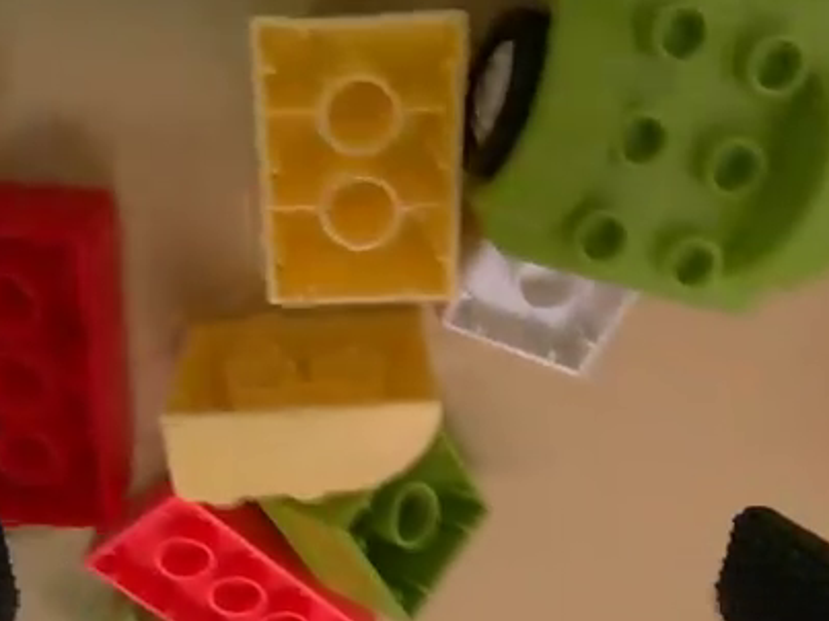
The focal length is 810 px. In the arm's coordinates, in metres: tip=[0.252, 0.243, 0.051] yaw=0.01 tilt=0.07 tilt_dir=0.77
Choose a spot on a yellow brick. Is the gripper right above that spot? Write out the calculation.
Yellow brick: pixel (361, 225)
Spot straight below the gripper: (349, 288)
Offset right in the picture ≈ 0.002 m
Offset up in the picture ≈ 0.022 m
Picture right, in the arm's axes = (cos(yaw), sin(yaw)) = (cos(0.01), sin(0.01)) = (1.000, 0.010)
Picture up, in the arm's axes = (-sin(yaw), cos(yaw)) = (-0.010, 1.000)
Move = offset right × picture right + offset up × picture up = 0.002 × (1.000, 0.010) + 0.022 × (-0.010, 1.000) = (0.002, 0.022) m
Goal = tip + move = (0.252, 0.243) + (0.002, 0.022) = (0.254, 0.265) m
Length of the move = √(0.002² + 0.022²) = 0.022 m
Lined up (within 0.02 m)? 0.022 ≥ 0.02, so no
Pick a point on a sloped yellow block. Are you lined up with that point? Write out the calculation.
Sloped yellow block: pixel (305, 410)
Spot straight below the gripper: (349, 288)
Offset right in the picture ≈ -0.009 m
Offset up in the picture ≈ -0.010 m
Picture right, in the arm's axes = (cos(yaw), sin(yaw)) = (cos(0.01), sin(0.01)) = (1.000, 0.010)
Picture up, in the arm's axes = (-sin(yaw), cos(yaw)) = (-0.010, 1.000)
Move = offset right × picture right + offset up × picture up = -0.009 × (1.000, 0.010) + (-0.010) × (-0.010, 1.000) = (-0.009, -0.010) m
Goal = tip + move = (0.252, 0.243) + (-0.009, -0.010) = (0.243, 0.233) m
Length of the move = √((-0.009)² + (-0.010)²) = 0.013 m
Lined up (within 0.02 m)? 0.013 < 0.02, so yes
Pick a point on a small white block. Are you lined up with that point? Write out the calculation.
Small white block: pixel (537, 307)
Spot straight below the gripper: (349, 288)
Offset right in the picture ≈ 0.037 m
Offset up in the picture ≈ 0.000 m
Picture right, in the arm's axes = (cos(yaw), sin(yaw)) = (cos(0.01), sin(0.01)) = (1.000, 0.010)
Picture up, in the arm's axes = (-sin(yaw), cos(yaw)) = (-0.010, 1.000)
Move = offset right × picture right + offset up × picture up = 0.037 × (1.000, 0.010) + 0.000 × (-0.010, 1.000) = (0.037, 0.000) m
Goal = tip + move = (0.252, 0.243) + (0.037, 0.000) = (0.289, 0.243) m
Length of the move = √(0.037² + 0.000²) = 0.037 m
Lined up (within 0.02 m)? 0.037 ≥ 0.02, so no
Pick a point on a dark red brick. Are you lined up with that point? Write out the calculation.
Dark red brick: pixel (15, 354)
Spot straight below the gripper: (349, 288)
Offset right in the picture ≈ -0.060 m
Offset up in the picture ≈ -0.001 m
Picture right, in the arm's axes = (cos(yaw), sin(yaw)) = (cos(0.01), sin(0.01)) = (1.000, 0.010)
Picture up, in the arm's axes = (-sin(yaw), cos(yaw)) = (-0.010, 1.000)
Move = offset right × picture right + offset up × picture up = -0.060 × (1.000, 0.010) + (-0.001) × (-0.010, 1.000) = (-0.060, -0.002) m
Goal = tip + move = (0.252, 0.243) + (-0.060, -0.002) = (0.192, 0.241) m
Length of the move = √((-0.060)² + (-0.002)²) = 0.060 m
Lined up (within 0.02 m)? 0.060 ≥ 0.02, so no
